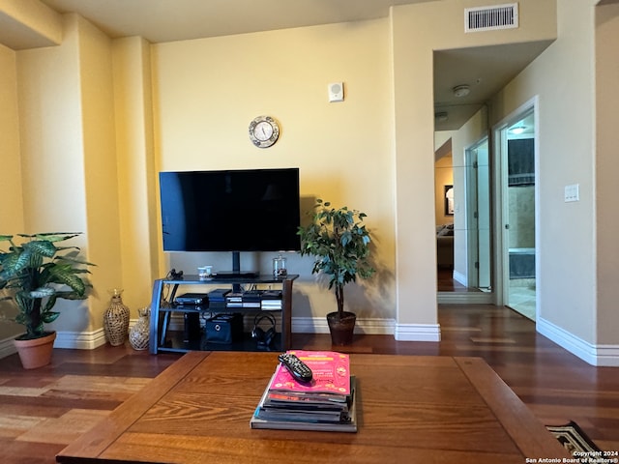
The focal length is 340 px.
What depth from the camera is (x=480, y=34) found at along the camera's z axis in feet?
8.68

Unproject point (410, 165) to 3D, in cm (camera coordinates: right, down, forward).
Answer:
(82, -54, 277)

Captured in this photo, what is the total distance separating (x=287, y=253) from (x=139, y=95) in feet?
6.47

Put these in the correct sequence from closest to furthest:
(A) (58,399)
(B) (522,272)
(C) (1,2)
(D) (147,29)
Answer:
(A) (58,399) < (C) (1,2) < (D) (147,29) < (B) (522,272)

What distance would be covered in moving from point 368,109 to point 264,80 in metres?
0.98

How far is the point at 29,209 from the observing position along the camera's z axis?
9.51 ft

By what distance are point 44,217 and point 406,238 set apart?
304 centimetres

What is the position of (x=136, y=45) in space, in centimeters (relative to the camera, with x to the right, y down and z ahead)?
(-156, -168, 308)

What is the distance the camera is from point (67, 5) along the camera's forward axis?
104 inches

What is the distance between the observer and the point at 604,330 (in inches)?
88.4

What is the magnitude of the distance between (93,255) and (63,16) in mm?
1956

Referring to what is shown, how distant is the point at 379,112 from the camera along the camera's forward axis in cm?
294

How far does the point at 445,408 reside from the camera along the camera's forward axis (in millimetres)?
984

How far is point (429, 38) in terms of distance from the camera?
2697mm

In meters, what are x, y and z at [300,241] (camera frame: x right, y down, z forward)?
(-0.07, 0.07, 2.77)

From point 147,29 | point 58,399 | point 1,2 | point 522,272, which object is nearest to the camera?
point 58,399

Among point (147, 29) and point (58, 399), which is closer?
point (58, 399)

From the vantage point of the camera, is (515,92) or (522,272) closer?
(515,92)

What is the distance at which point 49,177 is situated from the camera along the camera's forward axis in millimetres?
2852

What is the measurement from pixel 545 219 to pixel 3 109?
4548 mm

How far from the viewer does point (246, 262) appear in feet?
10.3

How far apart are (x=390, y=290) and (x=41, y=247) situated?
2.64m

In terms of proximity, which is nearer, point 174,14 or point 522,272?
point 174,14
